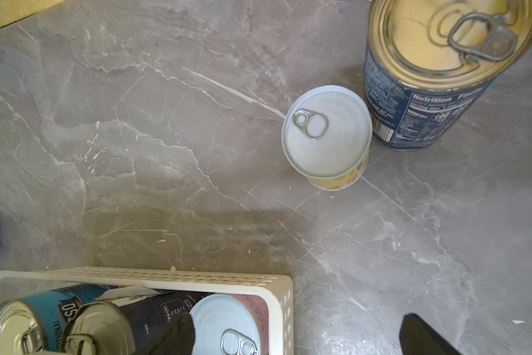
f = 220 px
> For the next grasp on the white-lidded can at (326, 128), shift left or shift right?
Right
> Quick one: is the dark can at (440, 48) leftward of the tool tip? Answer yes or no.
No
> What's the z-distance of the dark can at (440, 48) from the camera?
12.8 cm
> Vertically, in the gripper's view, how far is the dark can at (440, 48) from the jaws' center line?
10.3 cm up
